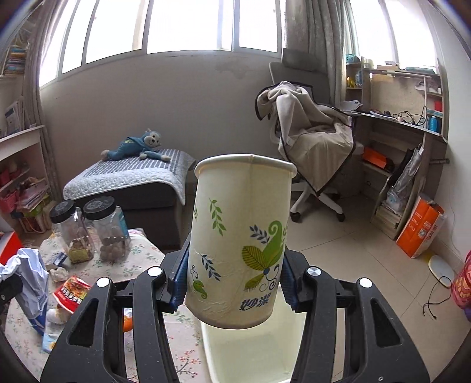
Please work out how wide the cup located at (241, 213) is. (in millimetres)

46 millimetres

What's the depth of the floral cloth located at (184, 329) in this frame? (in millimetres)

256 millimetres

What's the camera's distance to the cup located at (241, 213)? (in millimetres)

77 millimetres

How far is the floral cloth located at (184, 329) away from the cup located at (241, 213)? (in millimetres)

318 millimetres

